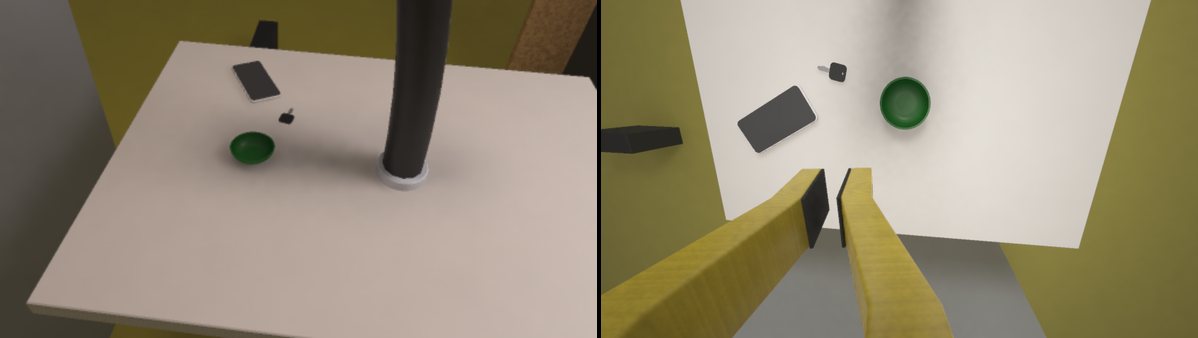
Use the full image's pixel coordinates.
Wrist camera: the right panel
(1) How far are the gripper fingertips from the key located at <835, 71>? Use millimeters. Just the number.
Solution: 327
(2) In this picture, the phone located at <778, 119> is left of the gripper or right?
Solution: left
(3) wrist cam: the bowl located at <905, 103> above or below the jaws' center line, how far
Use millimeters. Just the number. Positive means down.
Solution: -7
